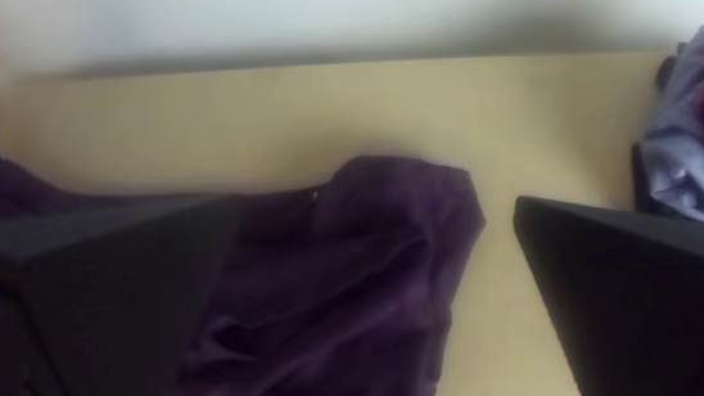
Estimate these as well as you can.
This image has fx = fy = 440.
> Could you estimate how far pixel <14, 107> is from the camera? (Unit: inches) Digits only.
26.7
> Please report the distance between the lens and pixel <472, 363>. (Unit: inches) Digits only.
11.1
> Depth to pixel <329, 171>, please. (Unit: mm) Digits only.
404
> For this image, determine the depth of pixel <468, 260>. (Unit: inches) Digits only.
12.7
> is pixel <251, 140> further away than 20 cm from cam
Yep
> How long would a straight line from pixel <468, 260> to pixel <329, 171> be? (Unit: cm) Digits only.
15.2
